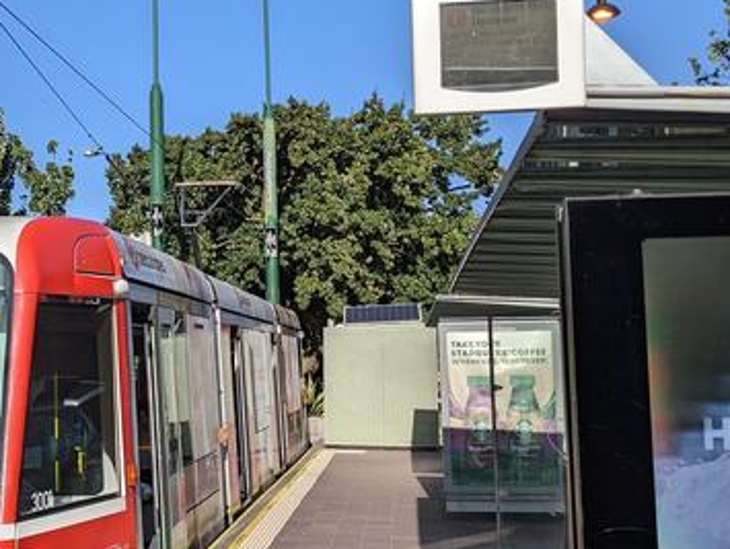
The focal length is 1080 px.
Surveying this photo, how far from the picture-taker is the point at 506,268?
28.0 feet

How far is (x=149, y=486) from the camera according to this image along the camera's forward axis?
927 centimetres

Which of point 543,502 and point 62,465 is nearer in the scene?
point 62,465

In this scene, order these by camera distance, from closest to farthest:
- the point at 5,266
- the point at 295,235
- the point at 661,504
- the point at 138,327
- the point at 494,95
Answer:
the point at 661,504, the point at 494,95, the point at 5,266, the point at 138,327, the point at 295,235

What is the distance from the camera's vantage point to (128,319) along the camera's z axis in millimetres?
7989

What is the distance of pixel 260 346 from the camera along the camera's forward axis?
50.7 feet

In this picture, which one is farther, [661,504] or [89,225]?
[89,225]

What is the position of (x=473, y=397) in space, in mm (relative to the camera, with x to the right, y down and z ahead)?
(1309, 1495, 13359)

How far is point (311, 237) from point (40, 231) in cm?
2334

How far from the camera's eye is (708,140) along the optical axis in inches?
165

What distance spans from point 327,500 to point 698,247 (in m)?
12.5

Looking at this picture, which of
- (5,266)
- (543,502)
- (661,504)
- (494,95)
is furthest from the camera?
(543,502)

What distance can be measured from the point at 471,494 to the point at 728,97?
33.2 feet

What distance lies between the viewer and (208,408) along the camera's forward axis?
11.2 metres

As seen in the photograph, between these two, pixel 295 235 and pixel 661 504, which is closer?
pixel 661 504

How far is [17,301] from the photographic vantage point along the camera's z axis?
679cm

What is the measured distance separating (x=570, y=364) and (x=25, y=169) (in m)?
13.5

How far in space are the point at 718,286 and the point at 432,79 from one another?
1497 millimetres

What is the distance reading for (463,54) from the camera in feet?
13.3

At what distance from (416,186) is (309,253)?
3.74 m

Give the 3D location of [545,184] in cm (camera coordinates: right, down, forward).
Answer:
(80, -40, 490)

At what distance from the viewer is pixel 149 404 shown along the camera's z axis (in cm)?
861

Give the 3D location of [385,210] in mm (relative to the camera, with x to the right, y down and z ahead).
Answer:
(565, -1814, 30842)
